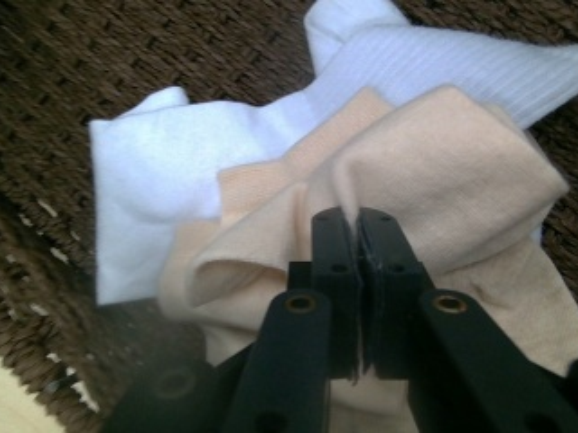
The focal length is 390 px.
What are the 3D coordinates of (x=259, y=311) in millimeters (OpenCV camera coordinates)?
(-9, 28, 116)

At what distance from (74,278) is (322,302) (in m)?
0.136

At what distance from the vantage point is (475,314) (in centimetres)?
6.6

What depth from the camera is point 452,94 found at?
0.339 ft

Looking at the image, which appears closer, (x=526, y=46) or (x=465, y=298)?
(x=465, y=298)

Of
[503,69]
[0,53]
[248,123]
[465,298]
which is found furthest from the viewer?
[0,53]

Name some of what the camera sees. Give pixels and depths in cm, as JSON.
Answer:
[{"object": "white cloth", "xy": [167, 172], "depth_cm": 16.2}, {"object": "beige cloth", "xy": [456, 154], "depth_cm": 9.8}]

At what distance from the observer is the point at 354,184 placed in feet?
0.360

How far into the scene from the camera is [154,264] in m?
0.158

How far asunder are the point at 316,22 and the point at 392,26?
0.036 m

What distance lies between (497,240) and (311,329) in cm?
7.5

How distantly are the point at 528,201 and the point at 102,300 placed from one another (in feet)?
0.487

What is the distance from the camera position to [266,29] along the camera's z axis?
0.601 feet

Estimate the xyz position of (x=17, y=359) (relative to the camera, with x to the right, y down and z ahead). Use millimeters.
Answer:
(-83, 44, 126)

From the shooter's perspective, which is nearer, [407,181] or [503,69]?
[407,181]

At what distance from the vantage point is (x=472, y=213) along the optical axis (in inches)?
4.04

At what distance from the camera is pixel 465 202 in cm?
10.2

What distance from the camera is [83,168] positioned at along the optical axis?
19.5 centimetres
